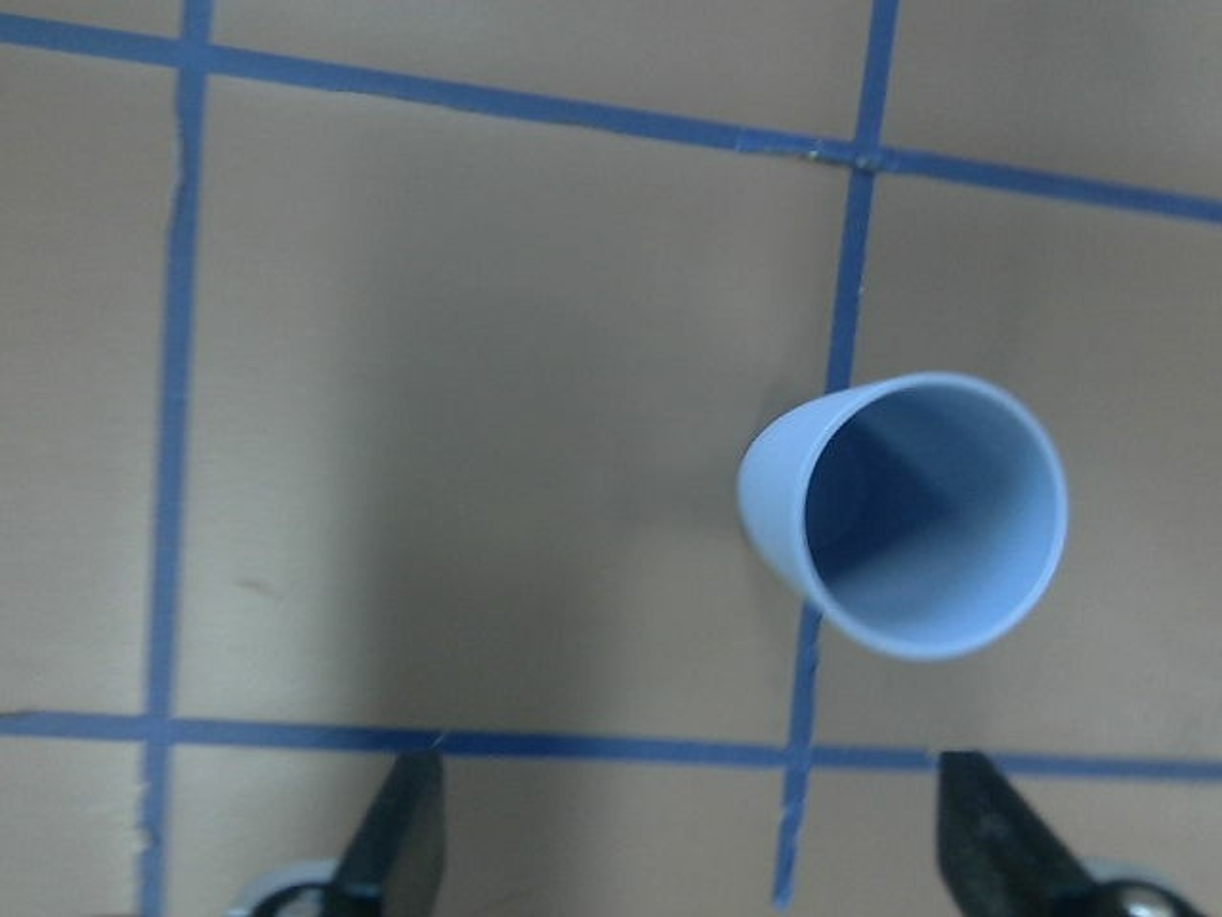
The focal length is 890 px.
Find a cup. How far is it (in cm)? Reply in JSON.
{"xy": [905, 501], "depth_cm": 32.7}
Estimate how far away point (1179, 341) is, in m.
0.362
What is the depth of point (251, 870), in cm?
33.1
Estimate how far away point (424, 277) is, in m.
0.323
